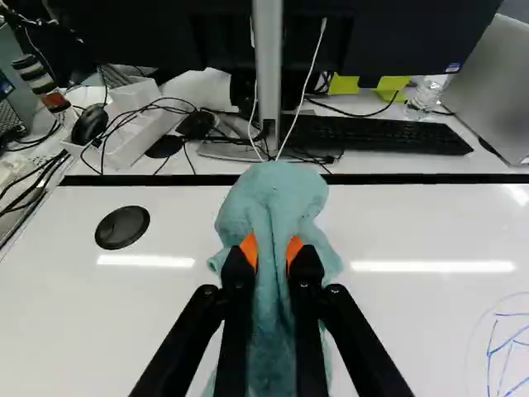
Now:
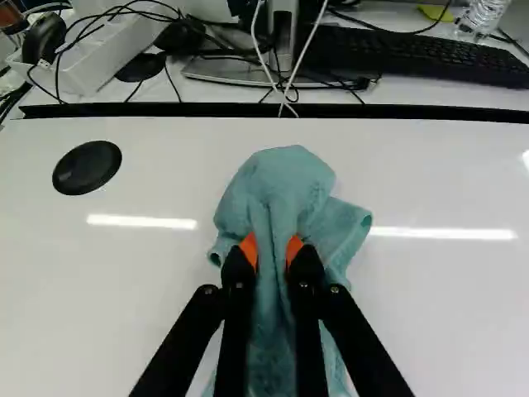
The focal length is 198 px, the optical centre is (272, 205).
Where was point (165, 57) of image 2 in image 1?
[184, 140]
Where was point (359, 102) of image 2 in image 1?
[327, 172]
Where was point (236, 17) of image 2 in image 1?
[236, 107]
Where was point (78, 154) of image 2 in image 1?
[116, 216]
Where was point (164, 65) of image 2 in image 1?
[182, 145]
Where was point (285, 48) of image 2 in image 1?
[272, 136]
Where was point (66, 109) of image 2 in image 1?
[105, 180]
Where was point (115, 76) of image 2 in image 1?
[145, 153]
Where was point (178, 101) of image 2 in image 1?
[193, 174]
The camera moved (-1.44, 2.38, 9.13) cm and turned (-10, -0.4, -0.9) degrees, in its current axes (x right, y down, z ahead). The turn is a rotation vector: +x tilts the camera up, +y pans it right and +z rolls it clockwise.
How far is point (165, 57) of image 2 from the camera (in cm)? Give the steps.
In image 1: (184, 140)
Lens distortion: small
Without the rotation = (184, 140) rotated by (10, 0.4, 0.9) degrees = (180, 98)
Shift in y = 98 - 57 = 41 px
Pixels from centre = 98 - 205 = -107 px
Depth = (focal length * move down - pixels from centre * move ahead) / shift = (198 * 2.38 - (-107) * 9.13) / 41 = (471.24 - (-976.91)) / 41 = 1448.15 / 41 = 35.3 cm
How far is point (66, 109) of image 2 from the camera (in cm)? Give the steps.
In image 1: (105, 180)
Lens distortion: too large to triangulate
Depth ~ 31.0 cm
